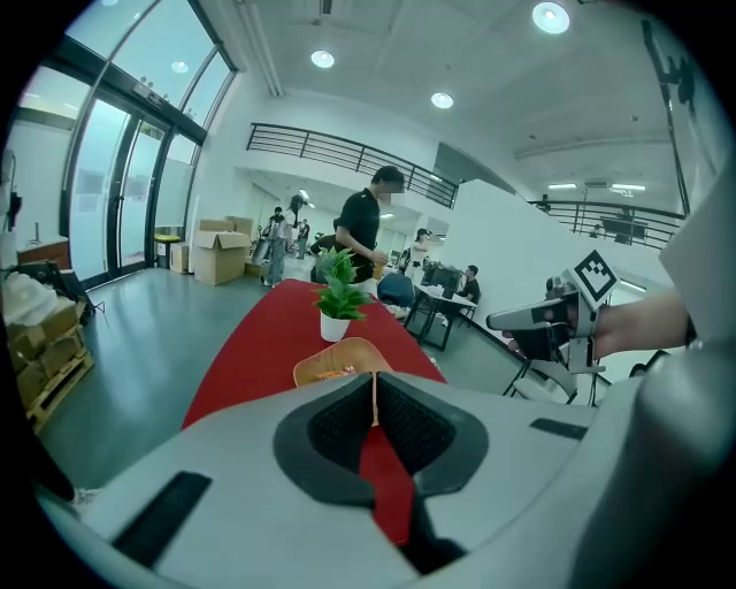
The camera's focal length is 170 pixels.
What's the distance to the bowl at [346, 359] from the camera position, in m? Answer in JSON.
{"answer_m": 0.443}

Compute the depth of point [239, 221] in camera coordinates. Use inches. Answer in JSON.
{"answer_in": 110.8}

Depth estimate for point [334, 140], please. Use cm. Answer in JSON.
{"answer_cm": 364.4}

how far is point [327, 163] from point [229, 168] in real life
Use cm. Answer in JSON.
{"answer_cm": 240.6}

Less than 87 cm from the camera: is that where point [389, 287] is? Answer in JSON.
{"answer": false}

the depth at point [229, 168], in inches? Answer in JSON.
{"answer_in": 114.2}

